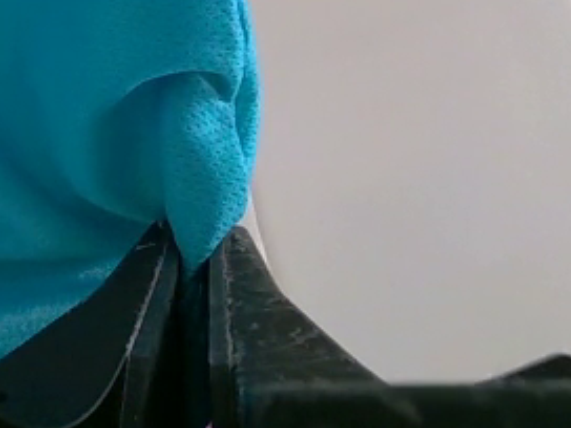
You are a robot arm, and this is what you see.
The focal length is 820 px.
If I'm looking through this camera, how far away is the spot at (x=137, y=282)?
About 111 mm from the camera.
What depth does the camera see the spot at (x=292, y=135) at?
I'd estimate 887 mm.
What's the distance between the spot at (x=563, y=340) and the spot at (x=137, y=282)?
Estimated: 770 mm.
What is the depth value of the spot at (x=271, y=112)?
893 mm from the camera.
Camera-to-spot at (x=536, y=131) range?
That's 835 mm.
What depth does the camera see the spot at (x=563, y=340) at?
Close to 817 mm.
